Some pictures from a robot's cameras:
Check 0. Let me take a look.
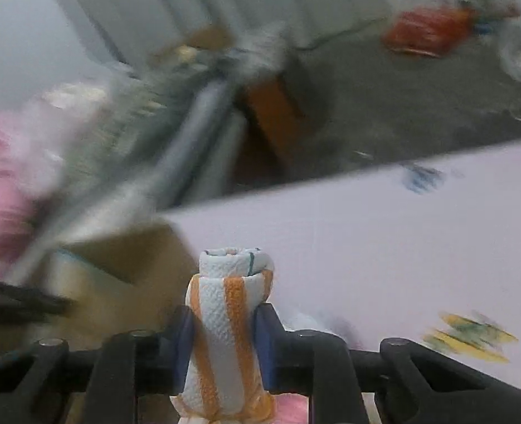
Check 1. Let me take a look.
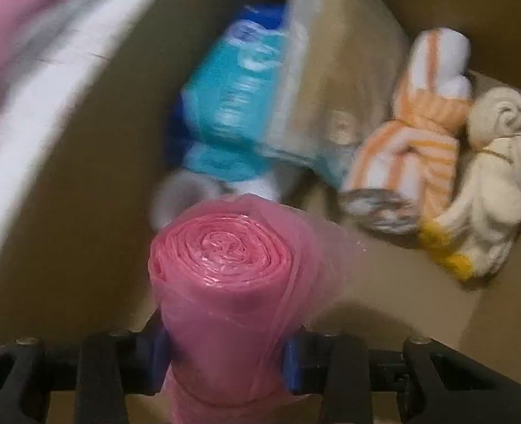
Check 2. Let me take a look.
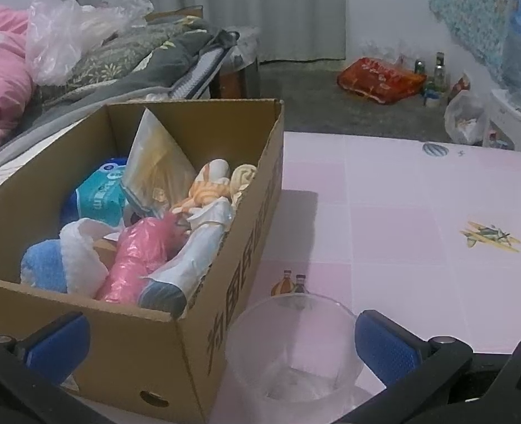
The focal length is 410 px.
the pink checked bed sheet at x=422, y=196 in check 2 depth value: 45.7 centimeters.
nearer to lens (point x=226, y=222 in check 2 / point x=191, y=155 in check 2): Point x=226, y=222 in check 2.
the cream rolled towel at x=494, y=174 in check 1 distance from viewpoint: 17.2 centimeters.
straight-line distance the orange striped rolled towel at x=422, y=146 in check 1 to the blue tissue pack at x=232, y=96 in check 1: 10.4 centimeters.
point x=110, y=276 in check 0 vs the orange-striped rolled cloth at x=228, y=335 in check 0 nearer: The orange-striped rolled cloth at x=228, y=335 in check 0.
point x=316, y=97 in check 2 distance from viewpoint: 210.3 centimeters.
